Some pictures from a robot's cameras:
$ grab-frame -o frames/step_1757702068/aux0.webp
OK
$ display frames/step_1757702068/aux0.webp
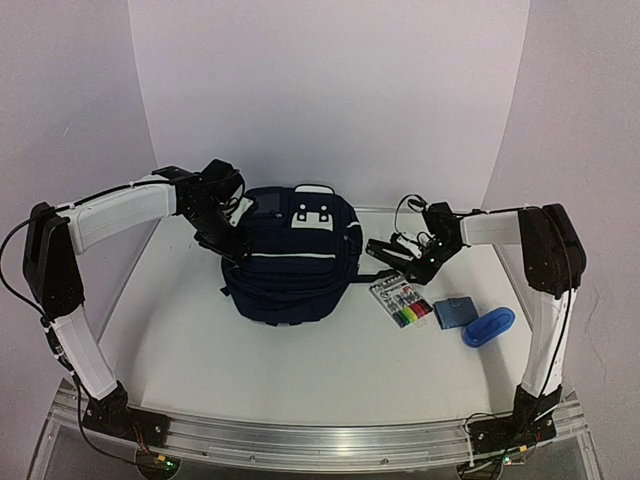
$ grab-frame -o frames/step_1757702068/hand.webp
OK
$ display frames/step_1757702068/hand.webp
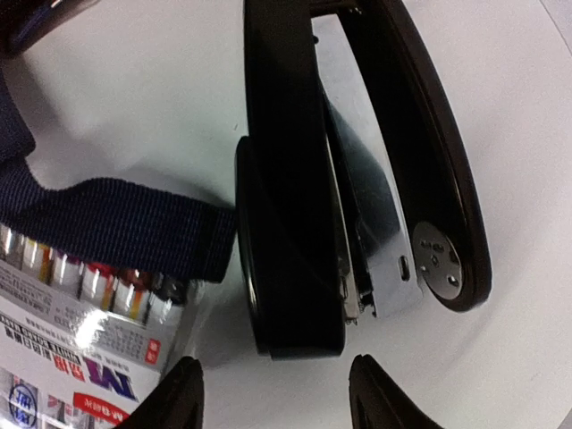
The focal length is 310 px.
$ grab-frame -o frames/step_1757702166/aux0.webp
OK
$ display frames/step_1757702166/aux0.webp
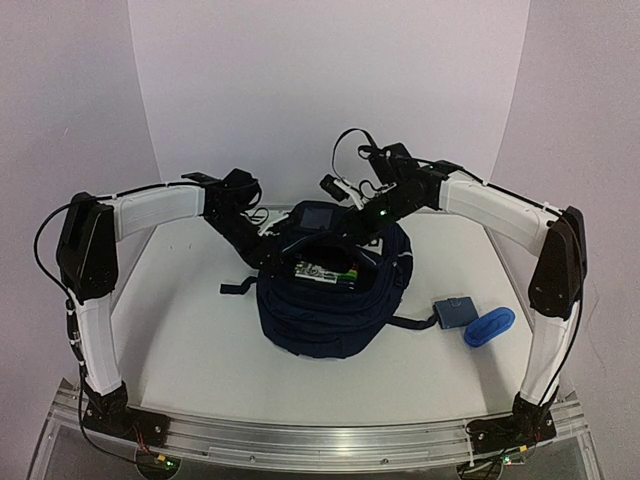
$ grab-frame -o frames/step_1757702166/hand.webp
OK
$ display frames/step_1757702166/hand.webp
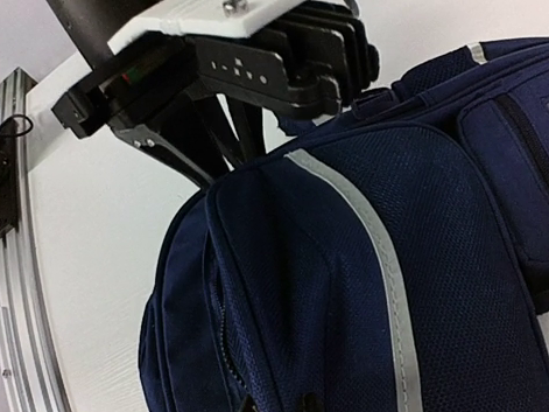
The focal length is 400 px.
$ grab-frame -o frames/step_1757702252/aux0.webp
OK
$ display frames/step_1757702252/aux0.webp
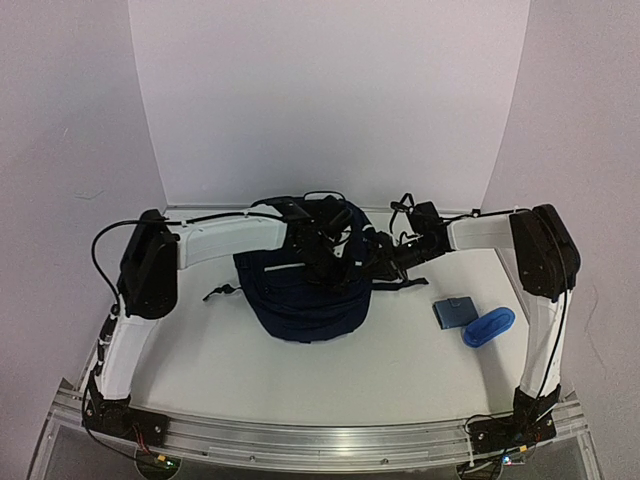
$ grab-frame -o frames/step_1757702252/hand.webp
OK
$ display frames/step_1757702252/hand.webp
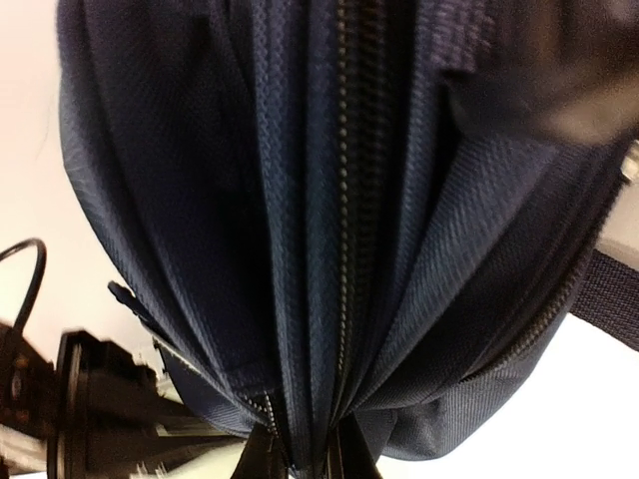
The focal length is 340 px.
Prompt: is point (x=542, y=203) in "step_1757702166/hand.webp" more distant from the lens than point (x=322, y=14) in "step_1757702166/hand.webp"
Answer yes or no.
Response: yes

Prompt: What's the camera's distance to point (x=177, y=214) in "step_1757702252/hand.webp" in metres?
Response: About 0.06 m from the camera.

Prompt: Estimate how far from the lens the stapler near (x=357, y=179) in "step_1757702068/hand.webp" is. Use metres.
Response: Close to 0.08 m.

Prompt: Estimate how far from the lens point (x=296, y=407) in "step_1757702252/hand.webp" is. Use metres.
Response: About 0.07 m from the camera.

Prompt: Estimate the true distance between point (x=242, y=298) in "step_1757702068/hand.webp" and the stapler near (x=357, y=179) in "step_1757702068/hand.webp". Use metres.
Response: 0.05 m or so.

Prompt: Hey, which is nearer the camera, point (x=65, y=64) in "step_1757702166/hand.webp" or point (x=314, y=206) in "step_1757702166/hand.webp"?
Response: Point (x=314, y=206) in "step_1757702166/hand.webp" is the nearer one.

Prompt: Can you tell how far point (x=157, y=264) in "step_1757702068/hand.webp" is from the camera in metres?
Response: It's 0.09 m away.

